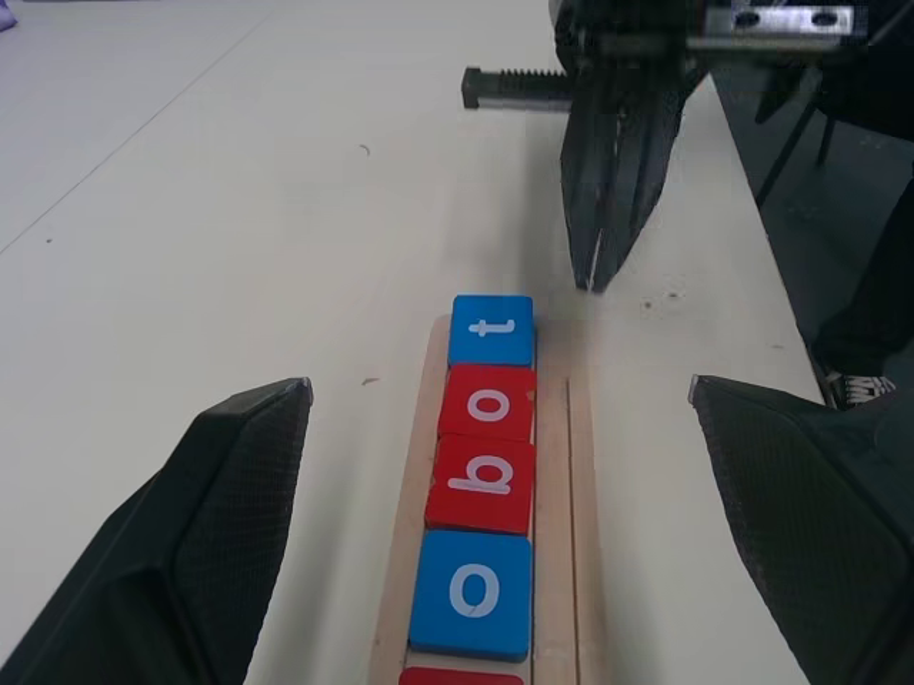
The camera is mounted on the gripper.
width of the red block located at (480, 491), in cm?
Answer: 3.0
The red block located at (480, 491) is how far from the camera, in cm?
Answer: 16.8
